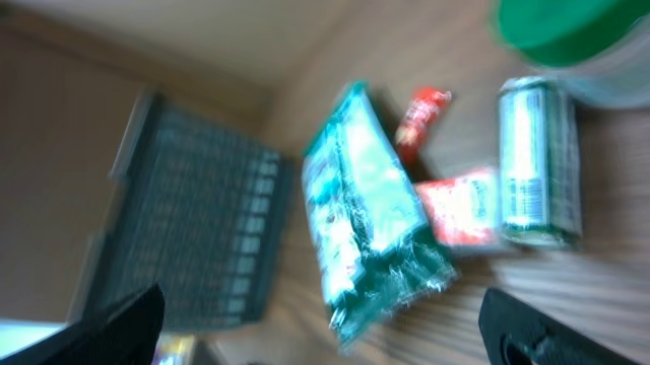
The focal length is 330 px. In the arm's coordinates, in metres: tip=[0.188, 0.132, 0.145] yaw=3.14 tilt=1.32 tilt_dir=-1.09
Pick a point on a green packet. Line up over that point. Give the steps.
Green packet: pixel (384, 264)
Going straight down, the gripper lands at: (606, 345)
Offset right in the image ≈ -0.111 m
Offset up in the image ≈ 0.069 m
Image right, in the arm's axes = (cos(yaw), sin(yaw)) = (cos(3.14), sin(3.14)) = (-1.000, 0.002)
Image up, in the arm's axes = (-sin(yaw), cos(yaw)) = (-0.002, -1.000)
Move = offset right · image right + offset up · image up = -0.111 · (-1.000, 0.002) + 0.069 · (-0.002, -1.000) = (0.111, -0.069) m
Target = tip + move = (0.188, 0.132) + (0.111, -0.069) = (0.299, 0.063) m
Distance to move = √(0.111² + (-0.069)²) = 0.131 m
Lined up before moving (within 0.02 m)? 0.131 ≥ 0.02, so no
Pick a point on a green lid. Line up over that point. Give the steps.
Green lid: pixel (561, 30)
Going straight down, the gripper lands at: (606, 345)
Offset right in the image ≈ 0.067 m, ignoring height (the point only appears left of the landing spot because of the viewpoint)
Offset up in the image ≈ 0.100 m
Image right, in the arm's axes = (cos(yaw), sin(yaw)) = (cos(3.14), sin(3.14)) = (-1.000, 0.002)
Image up, in the arm's axes = (-sin(yaw), cos(yaw)) = (-0.002, -1.000)
Move = offset right · image right + offset up · image up = 0.067 · (-1.000, 0.002) + 0.100 · (-0.002, -1.000) = (-0.067, -0.100) m
Target = tip + move = (0.188, 0.132) + (-0.067, -0.100) = (0.121, 0.032) m
Distance to move = √((-0.067)² + (-0.100)²) = 0.120 m
Lined up before moving (within 0.02 m)? 0.120 ≥ 0.02, so no
